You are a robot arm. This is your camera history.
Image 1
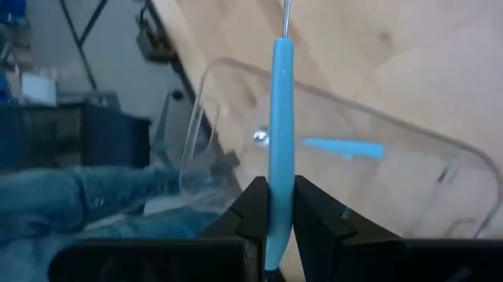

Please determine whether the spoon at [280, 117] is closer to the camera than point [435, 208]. yes
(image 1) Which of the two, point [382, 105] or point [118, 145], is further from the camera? point [118, 145]
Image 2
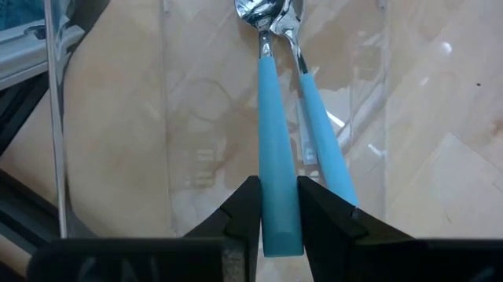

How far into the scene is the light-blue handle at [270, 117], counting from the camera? 11.4 centimetres
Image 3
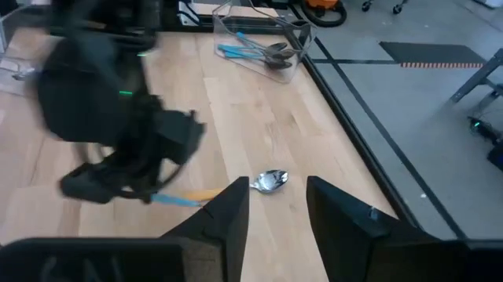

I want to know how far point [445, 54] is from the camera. 312.9 centimetres
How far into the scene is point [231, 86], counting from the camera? 62.5 centimetres
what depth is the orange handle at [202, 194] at 43.0 centimetres
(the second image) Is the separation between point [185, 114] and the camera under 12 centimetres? no
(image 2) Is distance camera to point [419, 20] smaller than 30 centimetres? yes
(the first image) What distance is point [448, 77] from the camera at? 23.5 centimetres
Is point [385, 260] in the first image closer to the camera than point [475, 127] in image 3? yes
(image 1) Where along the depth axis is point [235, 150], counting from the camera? 38.6 centimetres
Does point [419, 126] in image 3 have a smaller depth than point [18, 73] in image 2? no
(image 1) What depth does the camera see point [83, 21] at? 219.3 centimetres
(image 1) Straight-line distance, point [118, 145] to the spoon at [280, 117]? 124.5 centimetres
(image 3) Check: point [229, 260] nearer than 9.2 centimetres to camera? yes
